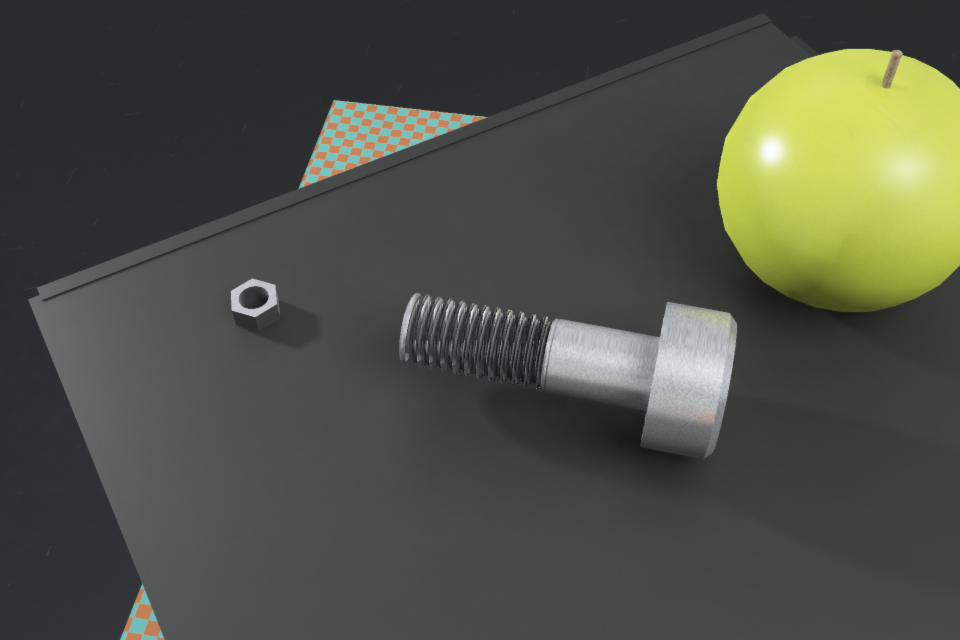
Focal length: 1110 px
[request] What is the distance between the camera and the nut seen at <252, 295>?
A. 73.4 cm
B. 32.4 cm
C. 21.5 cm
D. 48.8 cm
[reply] B
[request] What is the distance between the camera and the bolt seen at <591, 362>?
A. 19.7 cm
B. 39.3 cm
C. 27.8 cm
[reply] C
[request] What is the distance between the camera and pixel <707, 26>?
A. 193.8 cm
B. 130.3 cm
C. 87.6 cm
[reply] A
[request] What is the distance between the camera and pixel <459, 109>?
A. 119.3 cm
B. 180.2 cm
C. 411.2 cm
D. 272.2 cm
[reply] B
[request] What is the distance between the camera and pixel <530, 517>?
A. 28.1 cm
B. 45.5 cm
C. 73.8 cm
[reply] A
